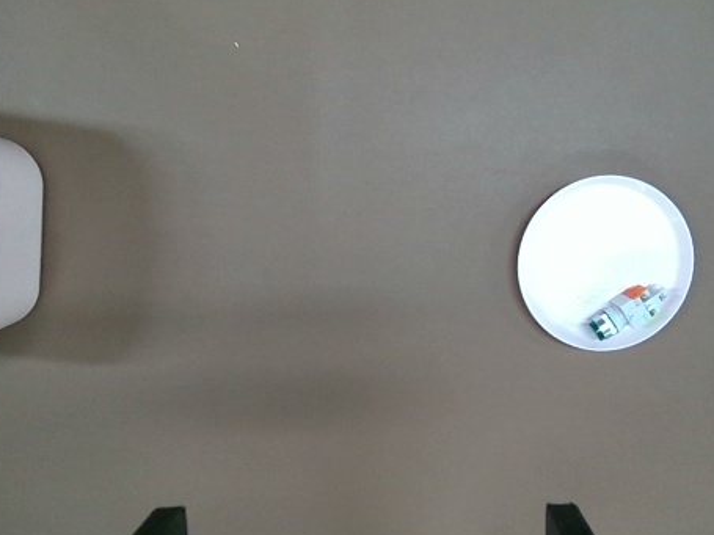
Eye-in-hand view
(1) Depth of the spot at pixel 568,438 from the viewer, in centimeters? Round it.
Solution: The spot at pixel 568,438 sits about 66 centimeters away.
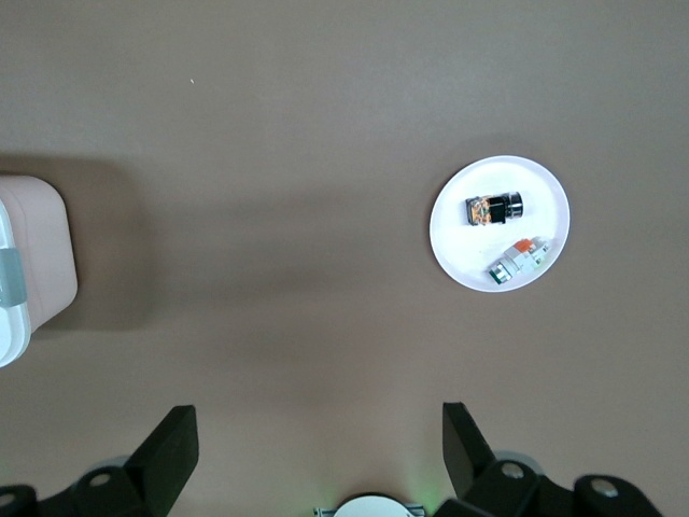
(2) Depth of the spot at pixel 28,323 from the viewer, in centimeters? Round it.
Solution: The spot at pixel 28,323 sits about 48 centimeters away.
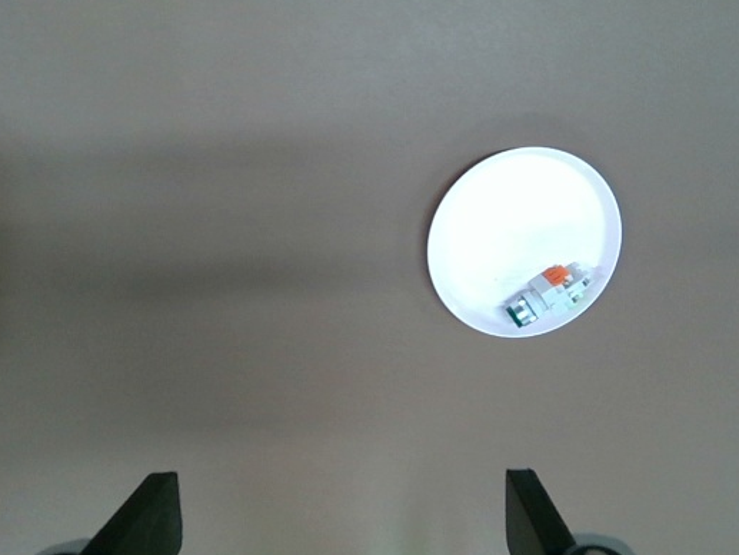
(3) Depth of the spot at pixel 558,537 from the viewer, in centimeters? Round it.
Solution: The spot at pixel 558,537 sits about 11 centimeters away.
